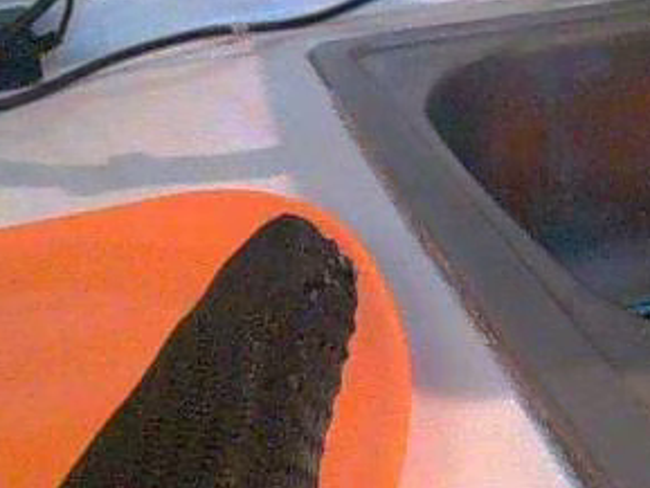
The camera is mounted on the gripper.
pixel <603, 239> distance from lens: 21.2 inches
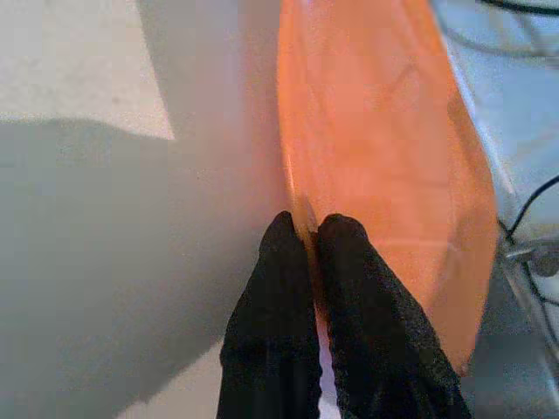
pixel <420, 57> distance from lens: 7.9 inches
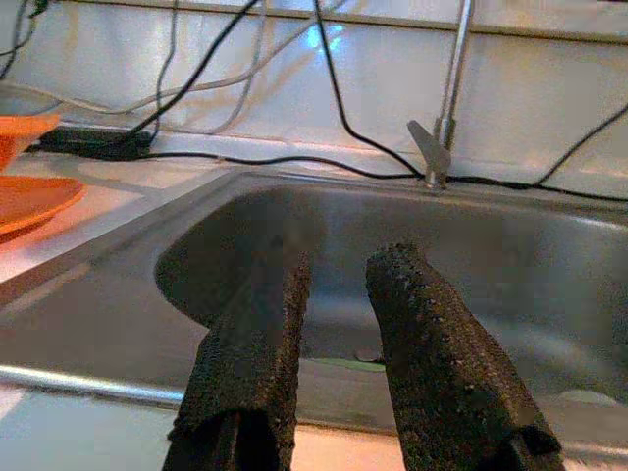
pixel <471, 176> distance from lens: 21.5 inches
